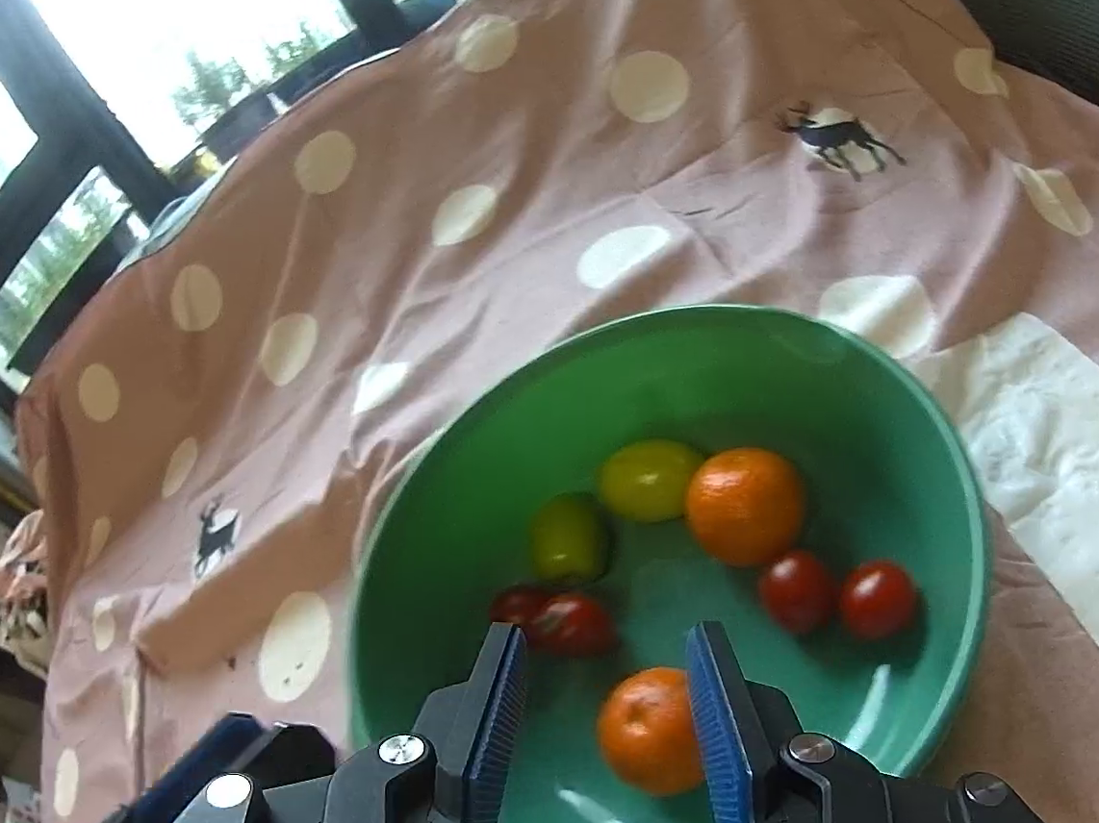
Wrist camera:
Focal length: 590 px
Question: Give me the width of the orange at (745, 505), please.
a: 2.0 cm b: 4.4 cm
Answer: b: 4.4 cm

Question: Find the real distance, not the image one, between the yellow-green fruit at (643, 483) and the orange at (745, 505).
a: 10.2 cm b: 3.7 cm c: 5.2 cm d: 7.3 cm
Answer: c: 5.2 cm

Question: In this image, which is closer: the cloth at (578, 153) or the yellow-green fruit at (643, 483)?
a: the cloth b: the yellow-green fruit
Answer: b: the yellow-green fruit

